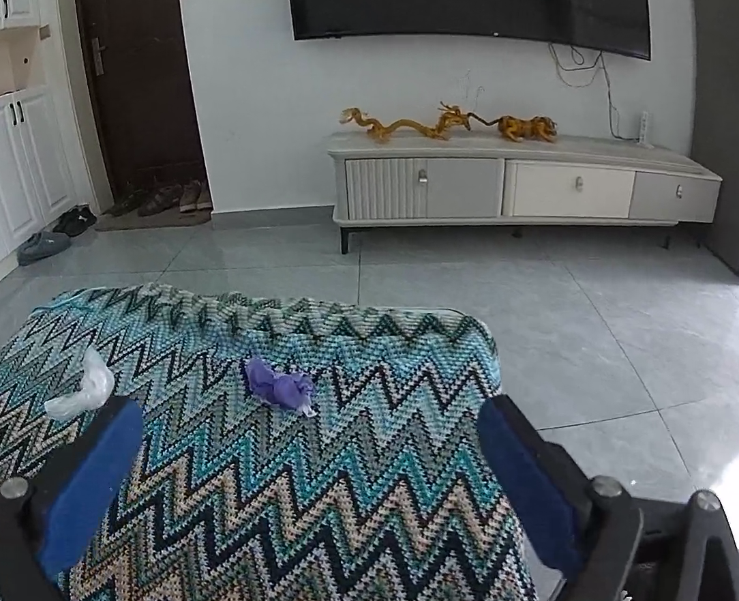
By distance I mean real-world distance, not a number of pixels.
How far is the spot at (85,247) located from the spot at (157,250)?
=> about 52.7 centimeters
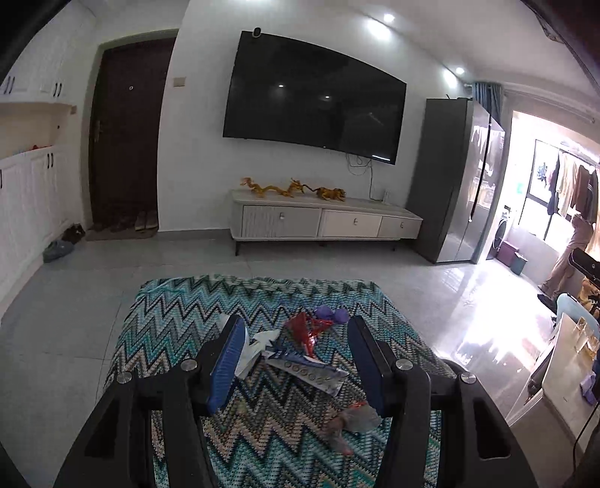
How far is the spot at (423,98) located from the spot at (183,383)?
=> about 279.7 centimeters
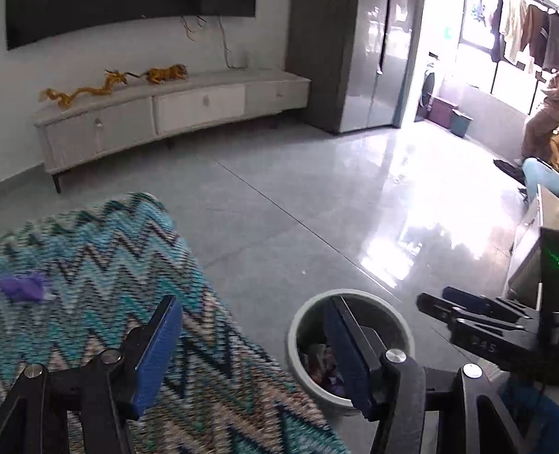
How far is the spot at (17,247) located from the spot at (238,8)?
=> about 188.9 centimeters
